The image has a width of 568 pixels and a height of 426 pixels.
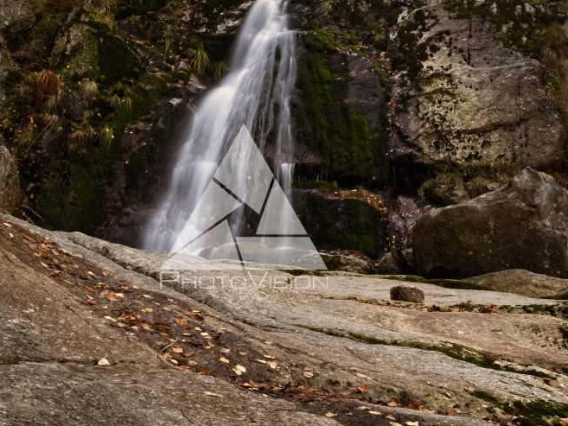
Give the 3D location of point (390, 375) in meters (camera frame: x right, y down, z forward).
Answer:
(0.80, 1.23, 5.09)

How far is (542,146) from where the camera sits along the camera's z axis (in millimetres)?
15761

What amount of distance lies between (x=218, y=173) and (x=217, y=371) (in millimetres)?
10316

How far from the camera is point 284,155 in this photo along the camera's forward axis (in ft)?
49.4

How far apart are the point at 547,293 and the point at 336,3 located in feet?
34.6

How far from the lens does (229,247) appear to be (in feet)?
43.7

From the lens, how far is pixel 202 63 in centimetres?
1634

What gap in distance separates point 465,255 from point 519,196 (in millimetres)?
1409

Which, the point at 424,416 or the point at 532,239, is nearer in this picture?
the point at 424,416

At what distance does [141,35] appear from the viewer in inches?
652

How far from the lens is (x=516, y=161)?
51.3 ft

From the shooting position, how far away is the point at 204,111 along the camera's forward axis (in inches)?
607

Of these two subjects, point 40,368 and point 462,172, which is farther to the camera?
point 462,172

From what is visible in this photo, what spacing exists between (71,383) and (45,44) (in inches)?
546

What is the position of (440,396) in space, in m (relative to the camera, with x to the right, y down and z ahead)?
(1.11, 1.31, 4.84)

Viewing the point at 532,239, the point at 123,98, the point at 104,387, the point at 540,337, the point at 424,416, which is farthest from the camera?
the point at 123,98

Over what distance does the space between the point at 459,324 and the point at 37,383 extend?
5.22 meters

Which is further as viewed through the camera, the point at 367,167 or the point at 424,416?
the point at 367,167

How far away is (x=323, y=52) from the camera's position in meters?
16.3

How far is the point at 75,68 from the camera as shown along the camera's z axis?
15021 mm

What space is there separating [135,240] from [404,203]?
5.97 metres

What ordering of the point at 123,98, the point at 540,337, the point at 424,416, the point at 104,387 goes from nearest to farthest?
1. the point at 104,387
2. the point at 424,416
3. the point at 540,337
4. the point at 123,98

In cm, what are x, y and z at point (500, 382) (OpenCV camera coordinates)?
(171, 135, 542)
